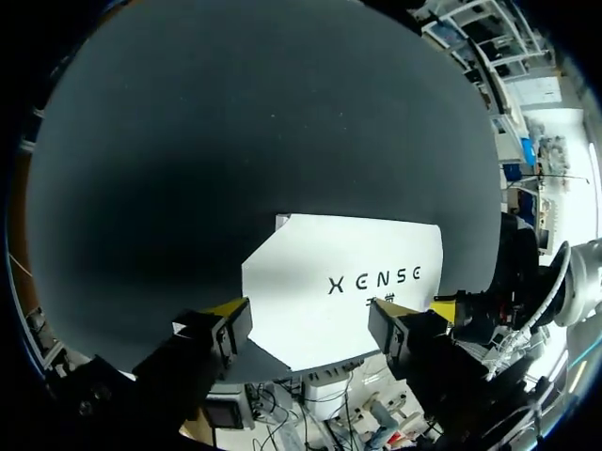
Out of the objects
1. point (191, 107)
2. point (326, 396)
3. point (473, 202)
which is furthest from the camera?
point (326, 396)

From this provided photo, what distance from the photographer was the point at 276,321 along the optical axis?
7.65 inches

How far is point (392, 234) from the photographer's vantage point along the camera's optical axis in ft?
0.776

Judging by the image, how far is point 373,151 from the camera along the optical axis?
8.71 inches

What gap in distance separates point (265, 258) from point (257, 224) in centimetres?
3.4

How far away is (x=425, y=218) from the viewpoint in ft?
0.863

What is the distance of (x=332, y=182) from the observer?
0.679 feet

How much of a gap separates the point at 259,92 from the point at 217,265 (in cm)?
18.6

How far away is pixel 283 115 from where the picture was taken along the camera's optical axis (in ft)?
0.596

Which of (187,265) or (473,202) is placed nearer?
(187,265)

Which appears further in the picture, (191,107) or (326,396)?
(326,396)

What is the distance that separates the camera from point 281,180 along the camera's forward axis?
0.620 feet

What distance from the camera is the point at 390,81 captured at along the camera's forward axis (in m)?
0.223

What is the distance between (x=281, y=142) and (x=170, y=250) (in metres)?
0.155

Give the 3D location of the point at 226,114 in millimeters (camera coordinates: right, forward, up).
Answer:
(-85, 162, 120)

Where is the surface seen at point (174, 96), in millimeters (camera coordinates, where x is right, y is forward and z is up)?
(-146, 138, 147)

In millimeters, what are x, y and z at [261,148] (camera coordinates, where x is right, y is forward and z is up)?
(-47, 179, 82)

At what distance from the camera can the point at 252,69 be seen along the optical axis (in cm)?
16.2

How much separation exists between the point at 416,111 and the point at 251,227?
0.998 ft

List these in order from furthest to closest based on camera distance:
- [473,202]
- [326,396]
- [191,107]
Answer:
[326,396] > [473,202] > [191,107]

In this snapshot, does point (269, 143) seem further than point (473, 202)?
No

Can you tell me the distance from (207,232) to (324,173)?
0.133 metres

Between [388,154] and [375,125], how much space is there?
42 mm
